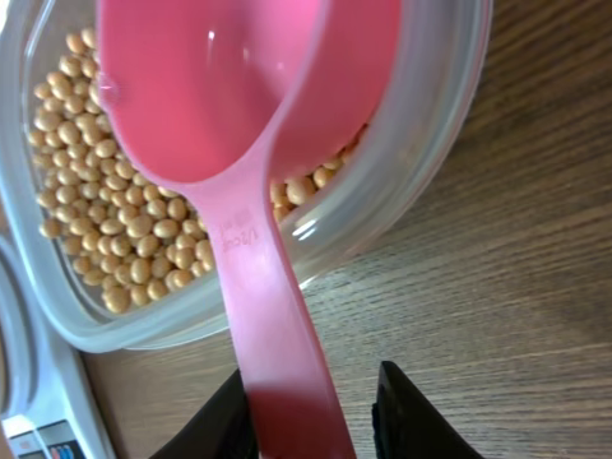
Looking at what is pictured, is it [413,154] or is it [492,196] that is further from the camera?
[492,196]

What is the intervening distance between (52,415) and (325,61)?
1.070 ft

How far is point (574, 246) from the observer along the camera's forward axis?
0.353 ft

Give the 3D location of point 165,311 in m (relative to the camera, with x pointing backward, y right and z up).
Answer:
(-0.108, -0.036, -0.021)

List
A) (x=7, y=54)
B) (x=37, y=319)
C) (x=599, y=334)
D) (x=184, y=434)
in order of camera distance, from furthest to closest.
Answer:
(x=37, y=319), (x=7, y=54), (x=599, y=334), (x=184, y=434)

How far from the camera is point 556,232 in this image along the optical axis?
10.9cm

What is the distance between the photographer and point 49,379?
0.29m

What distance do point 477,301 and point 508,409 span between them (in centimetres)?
3.4

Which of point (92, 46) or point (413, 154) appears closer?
point (413, 154)

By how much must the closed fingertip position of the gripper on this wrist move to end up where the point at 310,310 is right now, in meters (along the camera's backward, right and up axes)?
(-0.072, -0.001, 0.002)

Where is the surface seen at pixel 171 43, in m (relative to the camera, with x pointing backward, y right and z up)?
(-0.119, -0.038, 0.053)

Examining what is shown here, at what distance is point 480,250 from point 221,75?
0.307ft

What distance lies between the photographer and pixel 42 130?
0.15 m

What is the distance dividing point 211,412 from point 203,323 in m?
0.04

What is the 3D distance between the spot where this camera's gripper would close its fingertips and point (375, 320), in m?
0.06

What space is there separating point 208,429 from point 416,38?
66 millimetres

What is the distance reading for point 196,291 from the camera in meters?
0.10

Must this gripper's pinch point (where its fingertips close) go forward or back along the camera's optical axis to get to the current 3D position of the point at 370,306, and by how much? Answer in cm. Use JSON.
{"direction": "forward", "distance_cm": 5.4}

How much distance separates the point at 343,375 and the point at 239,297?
100 millimetres

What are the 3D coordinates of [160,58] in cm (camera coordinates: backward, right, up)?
(-11.8, -4.1, 4.9)

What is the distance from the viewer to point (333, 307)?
159mm

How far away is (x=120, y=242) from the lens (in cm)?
13.8

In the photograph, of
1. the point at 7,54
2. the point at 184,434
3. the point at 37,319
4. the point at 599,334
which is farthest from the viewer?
the point at 37,319

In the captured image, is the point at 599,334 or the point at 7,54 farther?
the point at 7,54

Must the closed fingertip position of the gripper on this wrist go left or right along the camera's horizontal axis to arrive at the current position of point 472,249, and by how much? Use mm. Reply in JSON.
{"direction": "right", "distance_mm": 48}

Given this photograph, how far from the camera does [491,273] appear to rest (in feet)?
0.40

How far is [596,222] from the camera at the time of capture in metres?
0.10
